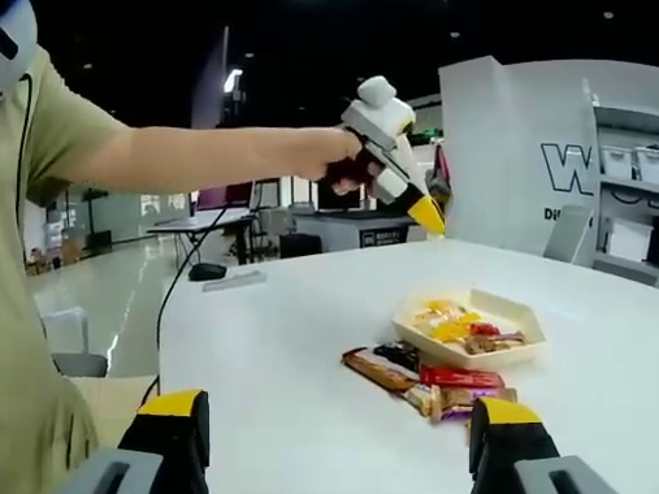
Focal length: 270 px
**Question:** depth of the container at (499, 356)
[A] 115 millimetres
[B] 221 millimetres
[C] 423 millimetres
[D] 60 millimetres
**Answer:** B

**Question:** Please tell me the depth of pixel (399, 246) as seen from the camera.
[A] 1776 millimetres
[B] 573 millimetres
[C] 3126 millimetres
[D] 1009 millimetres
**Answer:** D

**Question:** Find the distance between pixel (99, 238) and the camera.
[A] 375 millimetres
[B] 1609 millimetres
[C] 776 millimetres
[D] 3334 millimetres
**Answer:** D

